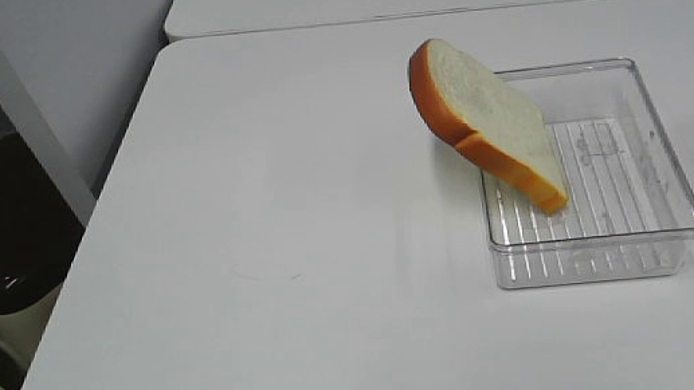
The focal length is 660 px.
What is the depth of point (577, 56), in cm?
61.2
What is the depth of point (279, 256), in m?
0.485
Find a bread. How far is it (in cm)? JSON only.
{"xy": [469, 106], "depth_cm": 44.4}
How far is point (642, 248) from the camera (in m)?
0.420
